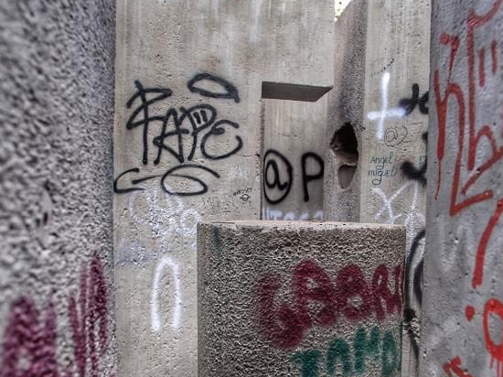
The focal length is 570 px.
nearer of pixel (336, 343) and the vertical concrete slab located at (399, 139) = Pixel (336, 343)
closer: the black graffiti tag located at (181, 135) or the dark red graffiti lettering located at (325, 299) = The dark red graffiti lettering
pixel (284, 360) observed depth = 155 cm
depth at pixel (248, 116) = 274 cm
pixel (128, 105) camera distance = 250 cm
